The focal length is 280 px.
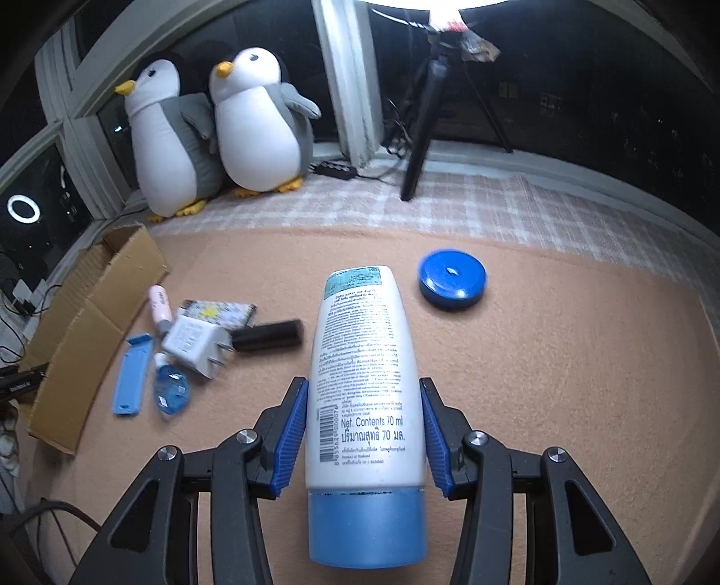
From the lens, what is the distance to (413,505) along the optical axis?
7.3 centimetres

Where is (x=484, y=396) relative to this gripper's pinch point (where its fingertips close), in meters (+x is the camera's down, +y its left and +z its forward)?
(0.012, -0.071, 0.016)

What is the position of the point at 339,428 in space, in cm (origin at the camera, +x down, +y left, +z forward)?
(3.9, 0.7, 8.7)

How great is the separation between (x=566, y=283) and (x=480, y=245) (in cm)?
8.3

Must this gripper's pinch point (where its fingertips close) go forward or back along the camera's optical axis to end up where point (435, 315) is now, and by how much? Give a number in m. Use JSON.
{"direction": "forward", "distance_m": 0.055}

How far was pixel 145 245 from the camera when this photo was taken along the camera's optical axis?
22.3 centimetres

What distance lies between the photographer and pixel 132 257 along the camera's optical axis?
20.9 cm

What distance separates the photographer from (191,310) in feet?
0.678

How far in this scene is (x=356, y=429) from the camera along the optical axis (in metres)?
0.085

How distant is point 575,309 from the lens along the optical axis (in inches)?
6.65

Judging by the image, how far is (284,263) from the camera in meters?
0.239

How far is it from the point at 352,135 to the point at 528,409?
355mm

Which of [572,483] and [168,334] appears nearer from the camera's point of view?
[572,483]

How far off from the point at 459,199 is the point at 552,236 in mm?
109

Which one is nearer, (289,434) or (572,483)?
(572,483)

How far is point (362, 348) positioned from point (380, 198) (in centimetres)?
23.1

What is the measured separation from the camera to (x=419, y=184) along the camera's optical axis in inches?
11.78

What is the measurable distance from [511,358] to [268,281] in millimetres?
196

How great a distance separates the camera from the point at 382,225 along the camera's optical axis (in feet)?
0.838

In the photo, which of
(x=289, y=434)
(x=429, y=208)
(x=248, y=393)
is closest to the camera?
(x=289, y=434)

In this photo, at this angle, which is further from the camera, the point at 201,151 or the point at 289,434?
the point at 201,151

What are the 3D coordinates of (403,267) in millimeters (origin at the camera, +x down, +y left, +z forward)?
(-35, -33, 215)

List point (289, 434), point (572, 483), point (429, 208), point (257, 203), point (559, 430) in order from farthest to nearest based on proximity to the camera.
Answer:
point (257, 203) → point (429, 208) → point (559, 430) → point (289, 434) → point (572, 483)

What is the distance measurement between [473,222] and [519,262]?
0.218ft

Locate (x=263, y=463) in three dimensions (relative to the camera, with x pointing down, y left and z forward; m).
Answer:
(0.043, 0.028, 0.068)

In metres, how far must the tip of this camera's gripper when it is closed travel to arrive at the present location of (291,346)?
0.075

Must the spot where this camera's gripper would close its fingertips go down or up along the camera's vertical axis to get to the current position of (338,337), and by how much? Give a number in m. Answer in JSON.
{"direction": "up", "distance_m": 0.027}
